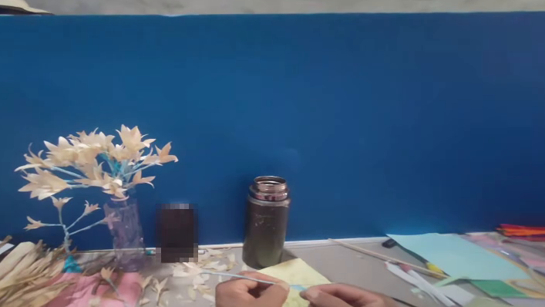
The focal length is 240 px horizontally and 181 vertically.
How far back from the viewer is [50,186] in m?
0.228

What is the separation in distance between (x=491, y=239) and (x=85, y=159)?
92.8 centimetres

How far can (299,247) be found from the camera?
0.591 m

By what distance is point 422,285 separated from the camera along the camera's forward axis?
1.673ft

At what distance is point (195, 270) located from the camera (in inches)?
9.01

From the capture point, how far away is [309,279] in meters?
0.459

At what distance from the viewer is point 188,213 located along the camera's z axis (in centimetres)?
46.8

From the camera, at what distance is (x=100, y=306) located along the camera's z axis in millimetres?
304

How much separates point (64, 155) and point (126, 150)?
0.081 meters

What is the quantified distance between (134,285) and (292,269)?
0.314 meters

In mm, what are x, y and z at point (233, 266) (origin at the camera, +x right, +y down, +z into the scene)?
(-77, 316, 476)

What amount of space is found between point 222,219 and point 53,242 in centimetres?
41.8

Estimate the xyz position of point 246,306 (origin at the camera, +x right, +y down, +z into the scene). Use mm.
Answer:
(-24, 208, 227)

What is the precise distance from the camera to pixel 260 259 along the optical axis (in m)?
0.475

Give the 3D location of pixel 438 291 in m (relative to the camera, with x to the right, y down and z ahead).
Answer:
(0.287, 0.333, 0.500)

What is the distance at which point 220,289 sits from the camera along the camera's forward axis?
246 mm
